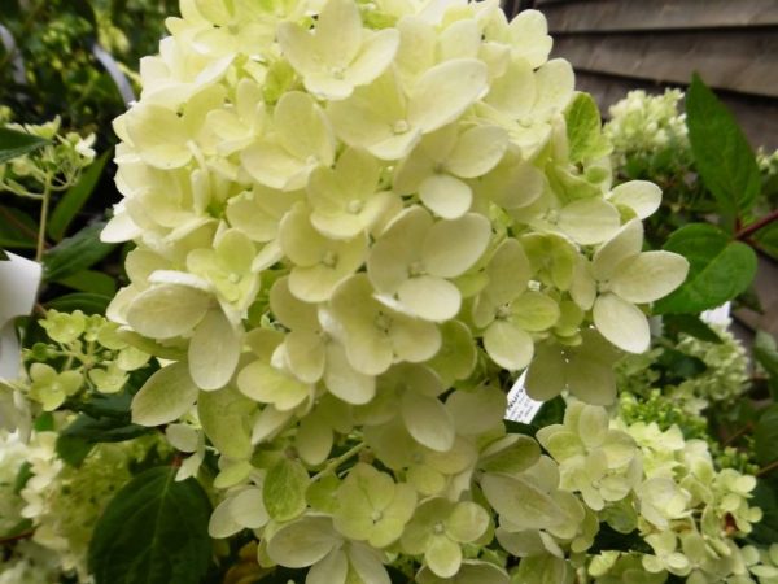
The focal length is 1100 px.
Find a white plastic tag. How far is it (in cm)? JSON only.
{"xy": [521, 402], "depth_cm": 42.2}
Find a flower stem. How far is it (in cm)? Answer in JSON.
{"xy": [43, 221], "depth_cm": 43.5}
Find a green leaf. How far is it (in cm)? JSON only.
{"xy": [721, 152], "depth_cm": 42.3}
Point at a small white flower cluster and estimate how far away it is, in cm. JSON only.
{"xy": [647, 125], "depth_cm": 71.0}
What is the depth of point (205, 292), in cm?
29.5
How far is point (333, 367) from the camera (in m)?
0.294
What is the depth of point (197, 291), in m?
0.296
